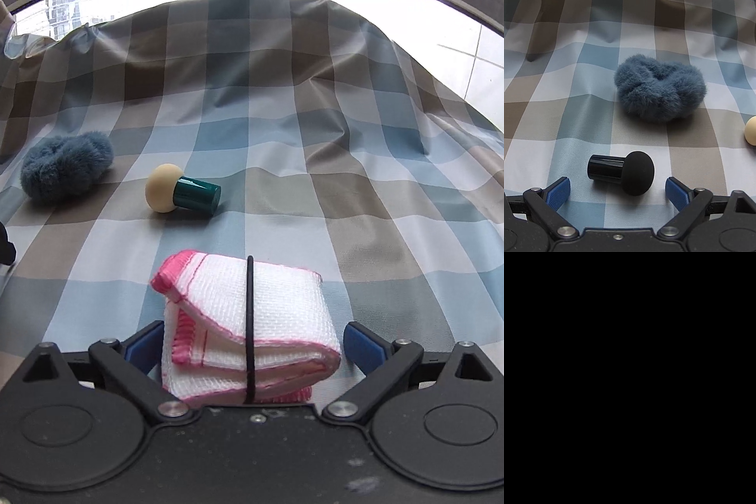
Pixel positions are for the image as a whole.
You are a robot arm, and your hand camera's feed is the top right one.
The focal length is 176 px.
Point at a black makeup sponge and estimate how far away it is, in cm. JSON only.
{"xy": [637, 173], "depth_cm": 13.6}
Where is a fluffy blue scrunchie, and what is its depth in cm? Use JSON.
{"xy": [659, 91], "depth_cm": 17.2}
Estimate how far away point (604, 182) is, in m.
0.160
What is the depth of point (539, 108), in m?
0.212
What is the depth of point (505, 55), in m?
0.260
